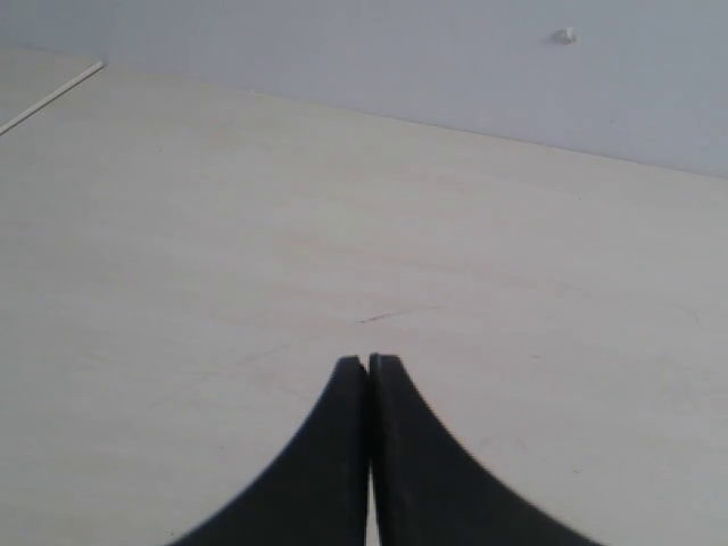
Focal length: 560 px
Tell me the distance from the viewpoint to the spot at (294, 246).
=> 44 cm
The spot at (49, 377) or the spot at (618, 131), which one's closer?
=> the spot at (49, 377)
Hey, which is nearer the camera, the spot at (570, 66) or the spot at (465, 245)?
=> the spot at (465, 245)
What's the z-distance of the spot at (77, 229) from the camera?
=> 42 cm
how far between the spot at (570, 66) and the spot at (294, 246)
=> 39 cm
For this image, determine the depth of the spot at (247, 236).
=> 44 cm
